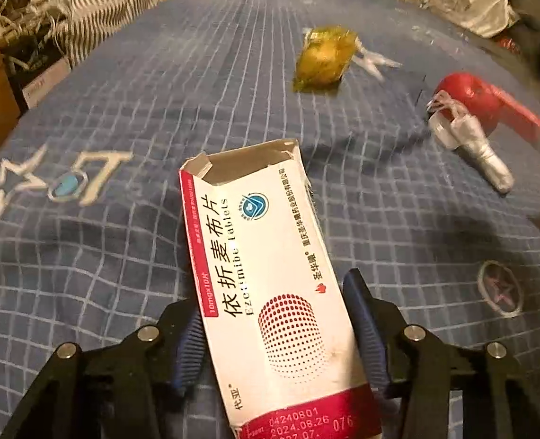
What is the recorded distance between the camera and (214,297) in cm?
9.7

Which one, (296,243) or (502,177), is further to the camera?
(502,177)

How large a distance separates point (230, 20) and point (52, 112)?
0.931 ft

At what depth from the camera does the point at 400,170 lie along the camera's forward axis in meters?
0.19

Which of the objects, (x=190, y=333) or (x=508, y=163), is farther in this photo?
(x=508, y=163)

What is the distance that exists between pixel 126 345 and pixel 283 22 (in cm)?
45.1

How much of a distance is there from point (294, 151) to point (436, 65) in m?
0.44

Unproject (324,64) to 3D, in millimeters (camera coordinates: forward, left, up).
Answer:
(231, -48, 138)

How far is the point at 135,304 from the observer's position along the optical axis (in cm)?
11.0

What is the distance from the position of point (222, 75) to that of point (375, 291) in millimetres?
224

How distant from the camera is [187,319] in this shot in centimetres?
8.7

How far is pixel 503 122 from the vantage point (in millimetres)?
316

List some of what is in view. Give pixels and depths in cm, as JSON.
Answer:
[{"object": "white crumpled wrapper", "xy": [474, 147], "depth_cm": 21.0}, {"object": "blue checked cloth", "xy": [138, 132], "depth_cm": 18.3}, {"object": "yellow wrapper", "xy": [325, 57], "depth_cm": 23.0}]

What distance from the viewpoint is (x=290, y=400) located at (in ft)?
0.26

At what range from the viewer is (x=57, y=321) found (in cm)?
9.6

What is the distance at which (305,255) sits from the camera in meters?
0.11

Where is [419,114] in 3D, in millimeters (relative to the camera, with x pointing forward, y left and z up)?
(253, -151, 105)

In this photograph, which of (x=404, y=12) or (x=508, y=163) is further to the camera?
(x=404, y=12)
